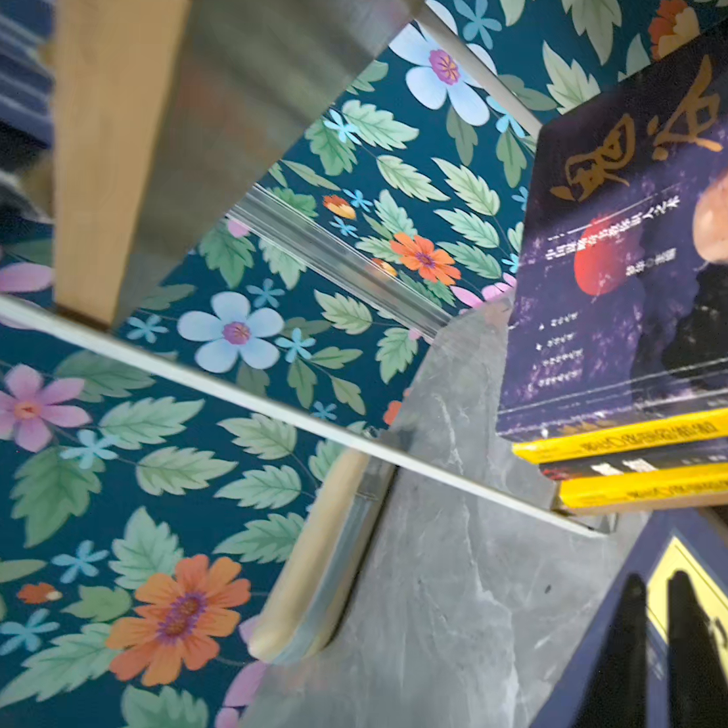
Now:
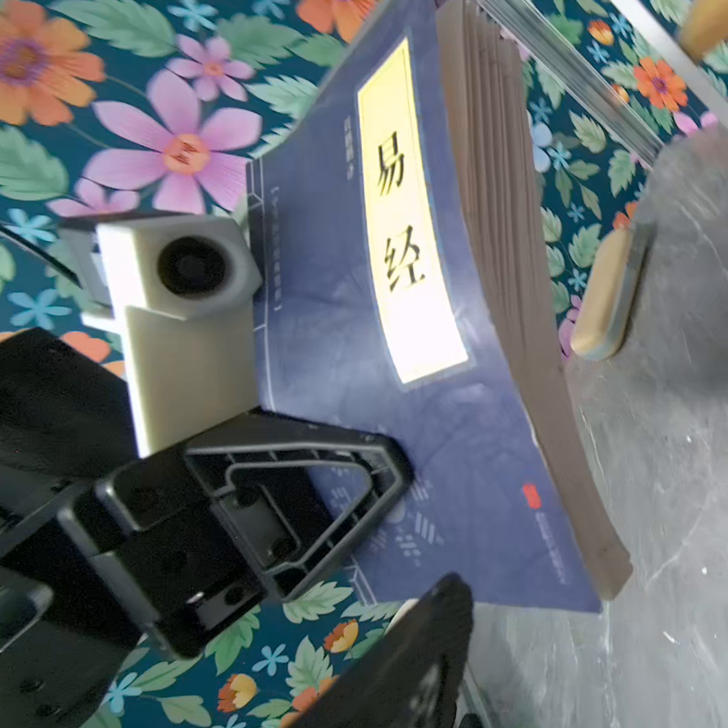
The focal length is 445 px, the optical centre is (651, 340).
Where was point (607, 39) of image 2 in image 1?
[349, 214]
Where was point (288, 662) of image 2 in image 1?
out of view
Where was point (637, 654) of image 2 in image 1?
out of view
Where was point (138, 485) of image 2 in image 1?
out of view
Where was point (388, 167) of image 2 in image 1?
out of view
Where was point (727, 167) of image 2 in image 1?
[490, 357]
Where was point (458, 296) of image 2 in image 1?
out of view
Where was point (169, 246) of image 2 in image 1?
moved
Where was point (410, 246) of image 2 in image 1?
out of view
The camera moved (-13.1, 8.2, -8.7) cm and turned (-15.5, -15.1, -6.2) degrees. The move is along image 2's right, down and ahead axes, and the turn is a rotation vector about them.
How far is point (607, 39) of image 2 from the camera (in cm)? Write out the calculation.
Match in image 1: (349, 214)
Lens distortion: small, but non-square pixels can throw off triangulation
Depth: about 63.0 cm
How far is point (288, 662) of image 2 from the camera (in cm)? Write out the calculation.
Match in image 1: out of view, so can't triangulate
Depth: about 54.1 cm
